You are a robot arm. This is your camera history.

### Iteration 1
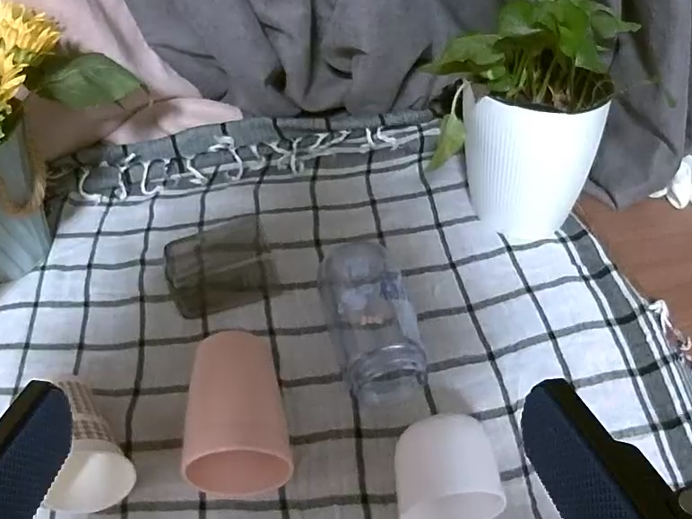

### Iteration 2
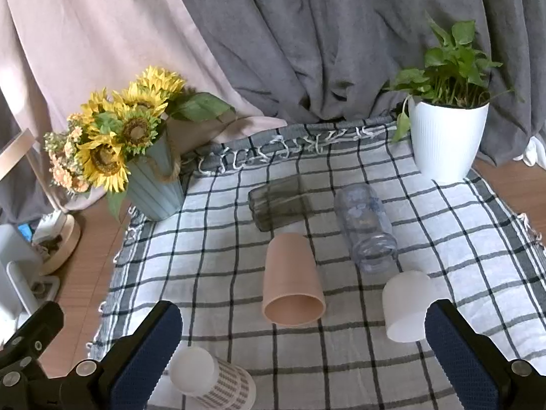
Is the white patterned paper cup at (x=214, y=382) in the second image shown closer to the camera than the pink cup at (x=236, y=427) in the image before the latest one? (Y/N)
Y
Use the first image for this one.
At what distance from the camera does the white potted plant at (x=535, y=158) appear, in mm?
443
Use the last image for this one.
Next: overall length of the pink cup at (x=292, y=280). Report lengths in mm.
125
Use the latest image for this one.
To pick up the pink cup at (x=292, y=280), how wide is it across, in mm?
69
